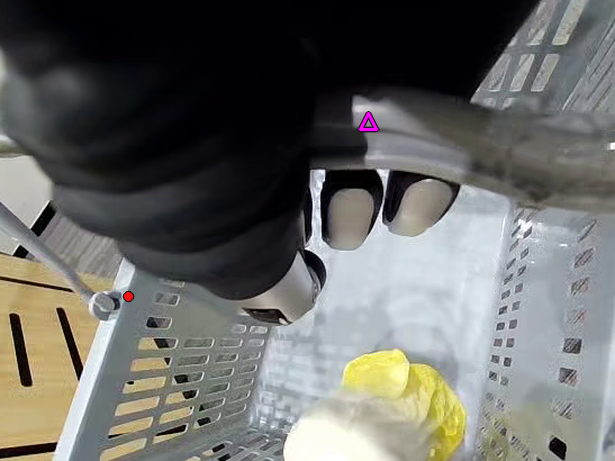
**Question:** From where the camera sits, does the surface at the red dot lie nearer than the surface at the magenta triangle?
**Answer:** No.

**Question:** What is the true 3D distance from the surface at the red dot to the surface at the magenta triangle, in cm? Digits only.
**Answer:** 18.7

